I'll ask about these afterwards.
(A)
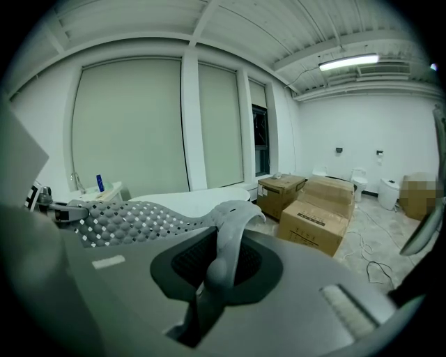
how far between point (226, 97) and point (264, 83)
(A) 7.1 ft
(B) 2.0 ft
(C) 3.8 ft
(C) 3.8 ft
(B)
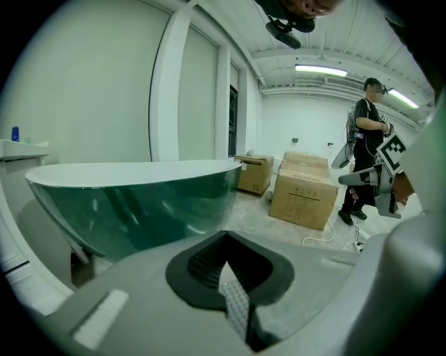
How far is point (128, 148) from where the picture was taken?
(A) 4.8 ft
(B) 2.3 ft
(B) 2.3 ft
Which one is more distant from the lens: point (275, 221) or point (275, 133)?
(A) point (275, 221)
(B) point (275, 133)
(B) point (275, 133)
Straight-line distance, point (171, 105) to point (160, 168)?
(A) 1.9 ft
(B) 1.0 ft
(A) 1.9 ft
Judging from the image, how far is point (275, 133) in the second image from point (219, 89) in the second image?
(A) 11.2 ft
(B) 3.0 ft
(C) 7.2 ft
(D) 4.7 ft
(C) 7.2 ft
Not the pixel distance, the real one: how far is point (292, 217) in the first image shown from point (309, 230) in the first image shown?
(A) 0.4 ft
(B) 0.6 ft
(B) 0.6 ft
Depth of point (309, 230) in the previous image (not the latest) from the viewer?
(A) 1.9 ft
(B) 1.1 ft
(A) 1.9 ft
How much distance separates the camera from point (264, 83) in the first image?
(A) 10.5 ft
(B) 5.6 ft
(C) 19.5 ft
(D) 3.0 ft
(B) 5.6 ft
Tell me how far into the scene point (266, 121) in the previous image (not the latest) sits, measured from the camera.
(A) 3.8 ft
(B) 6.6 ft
(B) 6.6 ft
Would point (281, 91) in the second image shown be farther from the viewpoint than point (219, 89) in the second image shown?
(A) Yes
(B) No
(A) Yes
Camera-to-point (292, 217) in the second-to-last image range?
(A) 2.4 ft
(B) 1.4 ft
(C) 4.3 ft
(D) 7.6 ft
(A) 2.4 ft
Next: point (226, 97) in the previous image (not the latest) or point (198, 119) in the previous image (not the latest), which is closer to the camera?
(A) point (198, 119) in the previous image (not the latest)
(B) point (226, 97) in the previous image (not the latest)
(A) point (198, 119) in the previous image (not the latest)
